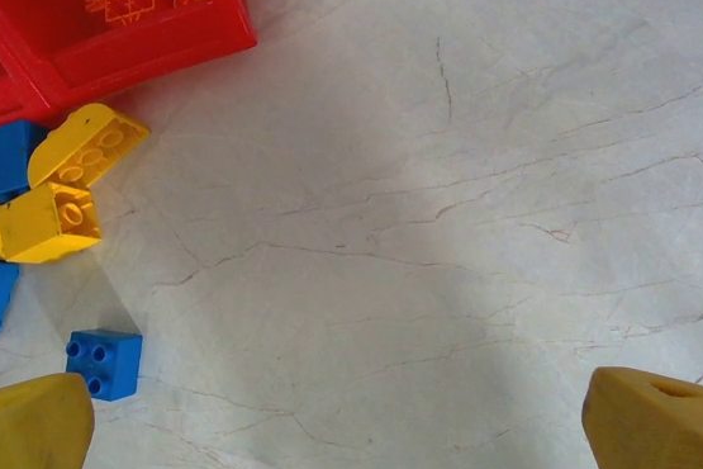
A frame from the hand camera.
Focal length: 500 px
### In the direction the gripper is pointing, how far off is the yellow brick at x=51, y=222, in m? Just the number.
0.164

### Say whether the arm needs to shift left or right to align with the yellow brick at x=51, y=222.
left

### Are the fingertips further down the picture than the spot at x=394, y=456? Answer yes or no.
no

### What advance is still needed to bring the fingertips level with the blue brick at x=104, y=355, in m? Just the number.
0.127

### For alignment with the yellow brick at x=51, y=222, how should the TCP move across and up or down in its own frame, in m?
left: 0.150, down: 0.049

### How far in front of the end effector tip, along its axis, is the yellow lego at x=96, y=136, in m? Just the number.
0.187

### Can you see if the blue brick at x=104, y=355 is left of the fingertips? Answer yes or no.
yes

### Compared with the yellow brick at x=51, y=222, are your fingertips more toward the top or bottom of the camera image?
bottom

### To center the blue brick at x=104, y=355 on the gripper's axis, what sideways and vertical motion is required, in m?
left: 0.117, down: 0.106

